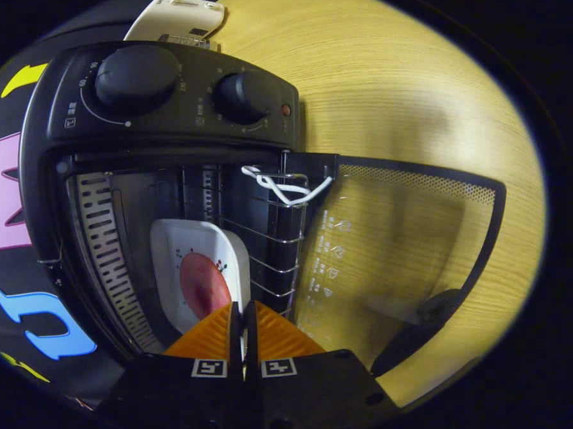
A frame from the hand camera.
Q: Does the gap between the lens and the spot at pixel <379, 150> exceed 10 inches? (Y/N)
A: N
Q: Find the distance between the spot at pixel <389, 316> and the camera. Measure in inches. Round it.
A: 6 inches
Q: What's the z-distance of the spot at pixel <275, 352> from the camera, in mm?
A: 76 millimetres
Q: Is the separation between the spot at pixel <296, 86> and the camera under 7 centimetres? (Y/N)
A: N
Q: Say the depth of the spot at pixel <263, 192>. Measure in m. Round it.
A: 0.17 metres
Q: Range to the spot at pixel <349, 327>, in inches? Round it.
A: 7 inches
